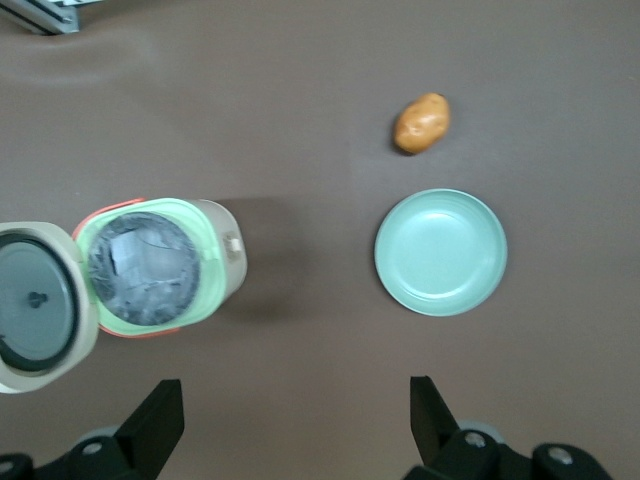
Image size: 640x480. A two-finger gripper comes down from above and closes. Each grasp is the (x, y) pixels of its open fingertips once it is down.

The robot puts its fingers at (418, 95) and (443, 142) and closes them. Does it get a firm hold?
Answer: Yes

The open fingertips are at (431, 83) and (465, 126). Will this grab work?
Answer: No

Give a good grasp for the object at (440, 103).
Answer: [[404, 102], [437, 149]]

